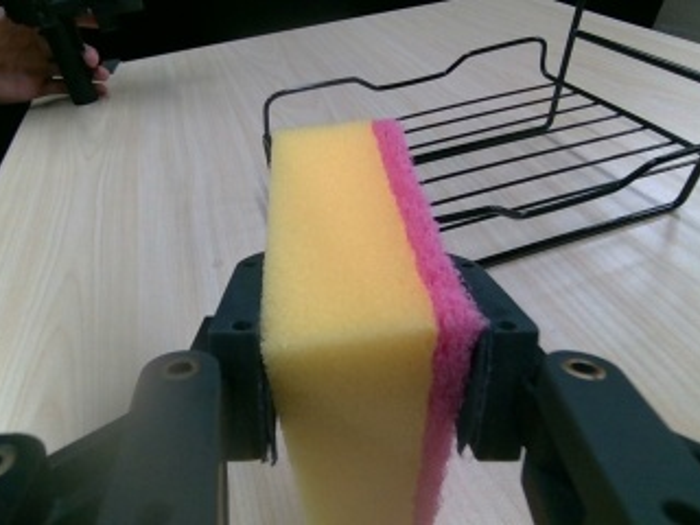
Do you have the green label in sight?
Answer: no
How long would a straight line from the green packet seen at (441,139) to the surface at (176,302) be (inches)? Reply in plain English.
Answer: I can't find the green packet in this picture.
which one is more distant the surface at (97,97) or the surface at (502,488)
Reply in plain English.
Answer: It would be the surface at (97,97).
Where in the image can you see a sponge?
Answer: (355,318)
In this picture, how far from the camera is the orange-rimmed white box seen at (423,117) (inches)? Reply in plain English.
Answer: I can't see the orange-rimmed white box here.
